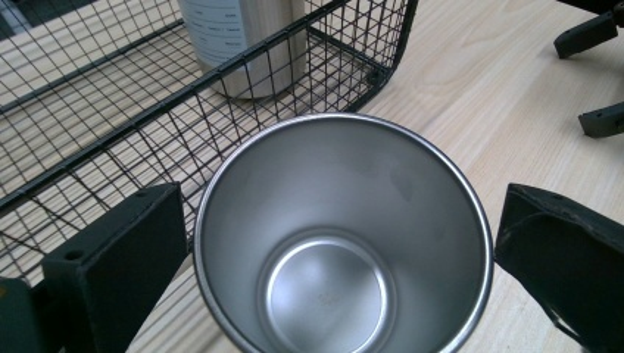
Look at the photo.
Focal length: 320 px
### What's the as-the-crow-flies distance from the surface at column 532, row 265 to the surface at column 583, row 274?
1.2 centimeters

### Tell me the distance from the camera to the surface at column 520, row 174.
22.7 centimeters

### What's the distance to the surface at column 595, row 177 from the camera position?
22.6 centimeters

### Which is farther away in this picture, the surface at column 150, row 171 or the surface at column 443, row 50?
the surface at column 443, row 50

